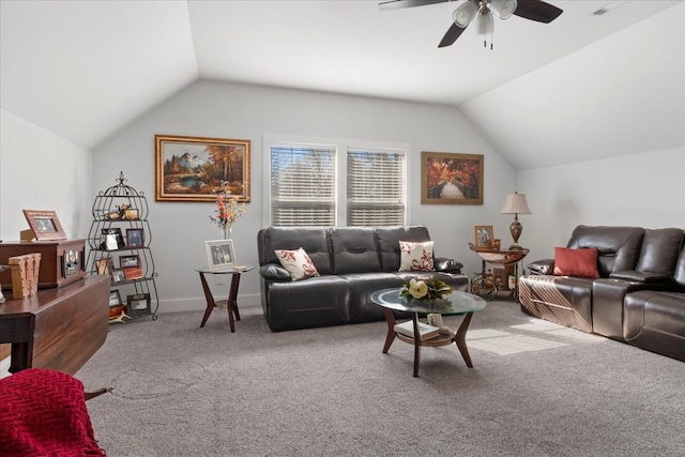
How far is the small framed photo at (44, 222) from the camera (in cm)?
271.3
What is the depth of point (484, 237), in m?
5.562
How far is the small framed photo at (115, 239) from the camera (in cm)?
397.1
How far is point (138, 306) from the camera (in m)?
4.164
